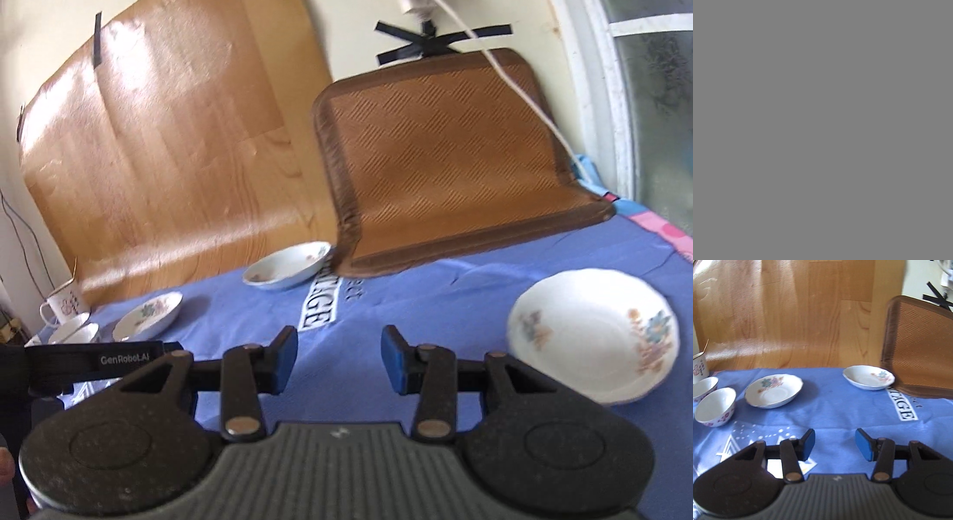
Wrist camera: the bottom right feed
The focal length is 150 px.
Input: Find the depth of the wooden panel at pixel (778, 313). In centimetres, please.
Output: 39.1
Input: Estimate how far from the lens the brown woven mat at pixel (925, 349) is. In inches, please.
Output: 14.4
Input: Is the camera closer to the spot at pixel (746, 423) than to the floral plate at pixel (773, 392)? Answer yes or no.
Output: yes
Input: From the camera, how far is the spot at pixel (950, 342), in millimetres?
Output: 333
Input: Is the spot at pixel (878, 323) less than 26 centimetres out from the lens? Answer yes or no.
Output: no
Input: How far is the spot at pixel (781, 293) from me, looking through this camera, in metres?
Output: 0.355
